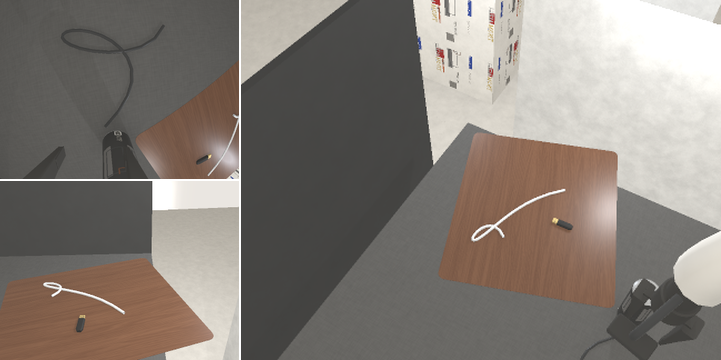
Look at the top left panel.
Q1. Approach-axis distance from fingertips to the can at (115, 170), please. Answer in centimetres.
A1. Roughly 0.7 centimetres ahead of the tips.

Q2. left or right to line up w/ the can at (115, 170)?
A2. Right!

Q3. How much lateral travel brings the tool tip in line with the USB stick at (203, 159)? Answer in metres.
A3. It's 0.256 metres right.

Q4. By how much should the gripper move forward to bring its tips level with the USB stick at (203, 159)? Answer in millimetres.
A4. The USB stick at (203, 159) is 120 millimetres ahead.

